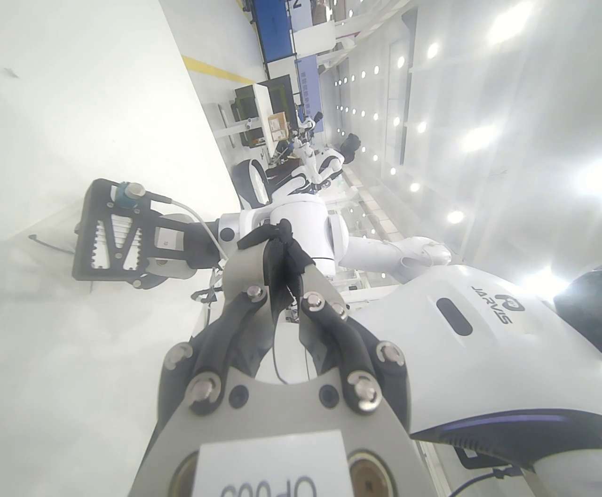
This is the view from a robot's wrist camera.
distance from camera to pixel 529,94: 2.93 meters.
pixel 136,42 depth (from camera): 0.40 meters.
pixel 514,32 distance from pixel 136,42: 5.00 meters.
